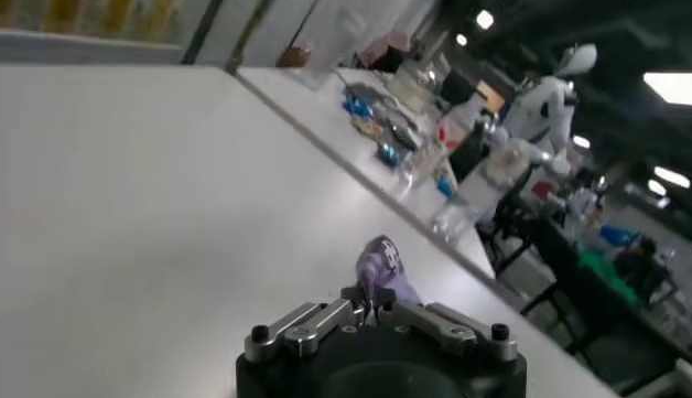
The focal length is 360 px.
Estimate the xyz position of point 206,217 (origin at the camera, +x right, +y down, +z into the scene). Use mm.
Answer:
(-110, 15, 287)

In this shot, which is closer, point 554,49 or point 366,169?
point 366,169

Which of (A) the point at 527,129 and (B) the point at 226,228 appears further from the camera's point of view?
(A) the point at 527,129

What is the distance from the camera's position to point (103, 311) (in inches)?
7.23

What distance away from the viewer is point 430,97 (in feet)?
7.051

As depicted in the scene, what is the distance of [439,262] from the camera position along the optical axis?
0.534 meters

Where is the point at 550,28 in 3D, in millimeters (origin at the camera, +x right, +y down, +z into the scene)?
(3347, -2790, 5943)

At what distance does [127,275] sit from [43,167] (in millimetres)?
91

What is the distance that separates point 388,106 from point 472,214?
3.107 feet

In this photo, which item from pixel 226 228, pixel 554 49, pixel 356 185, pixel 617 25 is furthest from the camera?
pixel 554 49

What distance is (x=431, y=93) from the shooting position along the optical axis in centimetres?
214.0

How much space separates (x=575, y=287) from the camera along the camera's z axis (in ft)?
7.580

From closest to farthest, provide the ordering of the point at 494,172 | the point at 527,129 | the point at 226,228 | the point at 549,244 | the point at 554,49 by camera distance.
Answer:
the point at 226,228
the point at 494,172
the point at 527,129
the point at 549,244
the point at 554,49

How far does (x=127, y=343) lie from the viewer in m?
0.179

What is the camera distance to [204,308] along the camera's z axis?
0.223 metres

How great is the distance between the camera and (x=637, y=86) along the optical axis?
604.5cm

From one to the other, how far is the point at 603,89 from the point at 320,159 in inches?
294.66

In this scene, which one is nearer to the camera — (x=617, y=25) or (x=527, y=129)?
(x=527, y=129)

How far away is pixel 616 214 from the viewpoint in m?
6.334

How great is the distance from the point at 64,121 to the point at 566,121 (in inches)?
85.43

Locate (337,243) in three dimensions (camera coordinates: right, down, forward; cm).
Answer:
(-0.9, 4.7, 38.9)

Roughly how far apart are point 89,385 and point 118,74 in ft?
1.021

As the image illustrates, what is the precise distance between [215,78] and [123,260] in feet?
1.216
